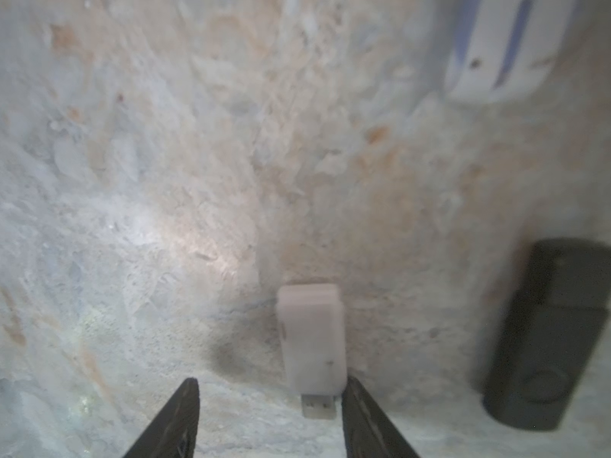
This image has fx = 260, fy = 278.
<question>Estimate the straight-line distance from the gripper tips to the black usb drive at <548, 329>. (in inches)</question>
<answer>3.3</answer>
<question>If I want the fingers aimed exactly at the white usb drive at <311, 336>, how do I shift them without going forward? (in inches) Positive means right and down.</question>
<answer>(0.5, -1.0)</answer>
<question>Please report the distance between the lens and the white usb drive at <311, 336>. (in inches)</question>
<answer>3.3</answer>
